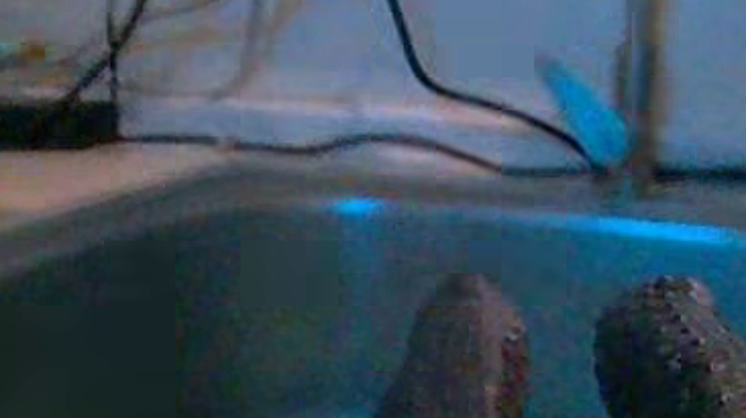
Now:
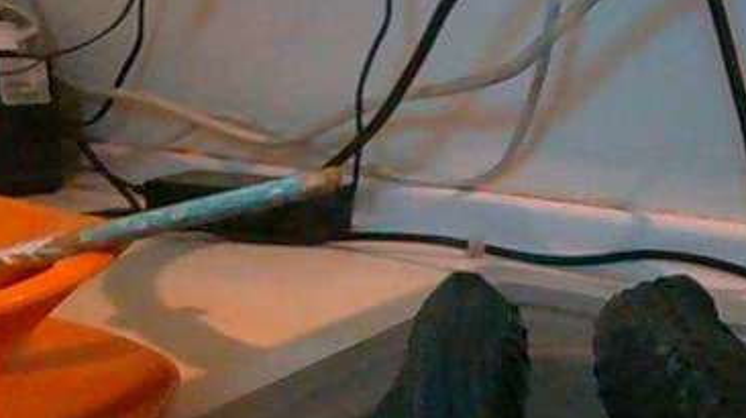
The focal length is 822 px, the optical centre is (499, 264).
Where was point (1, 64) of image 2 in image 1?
out of view
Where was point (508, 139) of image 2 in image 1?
[241, 51]
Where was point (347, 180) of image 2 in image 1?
[109, 93]
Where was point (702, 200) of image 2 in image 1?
[397, 91]
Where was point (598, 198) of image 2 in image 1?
[320, 96]
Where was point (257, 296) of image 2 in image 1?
[23, 183]
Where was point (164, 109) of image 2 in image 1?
out of view
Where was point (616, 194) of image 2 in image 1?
[334, 92]
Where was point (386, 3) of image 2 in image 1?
out of view
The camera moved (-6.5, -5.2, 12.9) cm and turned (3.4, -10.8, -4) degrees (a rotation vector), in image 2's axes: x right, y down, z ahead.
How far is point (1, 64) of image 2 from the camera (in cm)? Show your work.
In image 1: out of view, so can't triangulate
Depth by eye ≈ 59.6 cm
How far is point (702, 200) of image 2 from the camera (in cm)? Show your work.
In image 1: (397, 91)
Lens distortion: small
With the camera's turn undone = (397, 91) rotated by (-3.4, 10.8, 4) degrees = (563, 141)
Disparity in x = 563 - 702 = -139 px
Pixels from centre = 563 - 499 = 64 px
Depth = (focal length * move right - pixels from centre * move ahead) / disparity = (822 * (-6.5) - 64 * 12.9) / (-139) = (-5343 - 825.6) / (-139) = -6168.6 / (-139) = 44.4 cm
